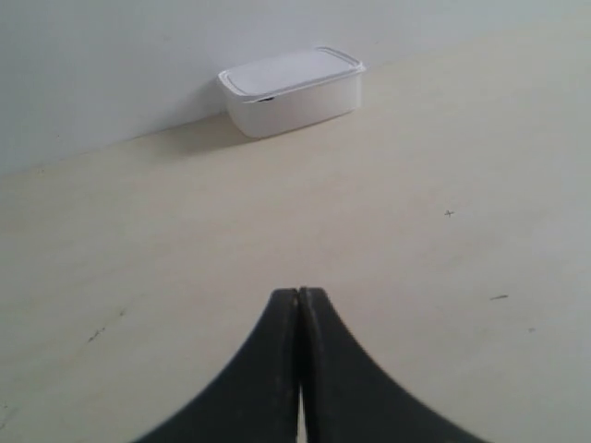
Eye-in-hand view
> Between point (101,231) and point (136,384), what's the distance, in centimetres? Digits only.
20.4
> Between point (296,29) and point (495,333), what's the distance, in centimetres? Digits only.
51.1
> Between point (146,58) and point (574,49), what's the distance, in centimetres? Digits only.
64.7
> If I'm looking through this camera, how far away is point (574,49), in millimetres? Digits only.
719
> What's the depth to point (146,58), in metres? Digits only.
0.603
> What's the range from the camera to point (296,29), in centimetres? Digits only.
66.8
